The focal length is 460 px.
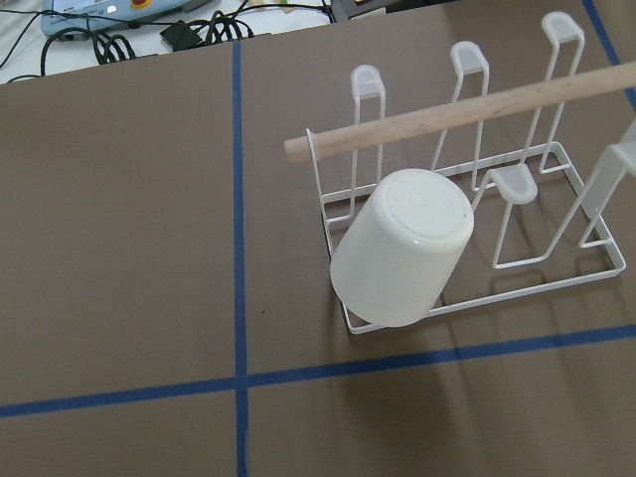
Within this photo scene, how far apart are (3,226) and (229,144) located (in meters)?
0.249

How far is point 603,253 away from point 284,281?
0.272 metres

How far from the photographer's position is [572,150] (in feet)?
1.418

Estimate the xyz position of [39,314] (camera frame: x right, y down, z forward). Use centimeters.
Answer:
(-26.1, 7.2, 42.7)

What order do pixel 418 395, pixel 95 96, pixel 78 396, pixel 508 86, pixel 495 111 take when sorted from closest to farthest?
pixel 495 111, pixel 418 395, pixel 78 396, pixel 508 86, pixel 95 96

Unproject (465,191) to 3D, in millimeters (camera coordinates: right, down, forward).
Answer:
(136, -43, 426)

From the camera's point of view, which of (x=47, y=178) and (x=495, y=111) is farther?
(x=47, y=178)

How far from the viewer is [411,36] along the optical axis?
52.3 cm

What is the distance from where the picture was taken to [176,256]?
0.435 m

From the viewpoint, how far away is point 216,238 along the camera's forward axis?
43.9 centimetres

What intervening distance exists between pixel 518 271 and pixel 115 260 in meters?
0.367

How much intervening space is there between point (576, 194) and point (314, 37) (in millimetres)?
334

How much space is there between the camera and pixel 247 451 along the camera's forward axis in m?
0.353

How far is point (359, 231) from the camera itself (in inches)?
10.07

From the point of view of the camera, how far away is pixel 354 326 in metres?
0.384

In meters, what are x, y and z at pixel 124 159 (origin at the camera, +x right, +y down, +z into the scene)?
(-0.210, -0.084, 0.496)

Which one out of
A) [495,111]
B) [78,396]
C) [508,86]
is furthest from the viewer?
[508,86]

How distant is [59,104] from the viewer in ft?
1.788

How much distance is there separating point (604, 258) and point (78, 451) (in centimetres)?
45.9

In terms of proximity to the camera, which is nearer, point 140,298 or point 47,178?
point 140,298

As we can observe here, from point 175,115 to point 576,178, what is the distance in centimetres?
41.5

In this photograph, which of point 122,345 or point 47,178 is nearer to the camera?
point 122,345

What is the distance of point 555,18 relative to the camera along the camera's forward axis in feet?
0.980
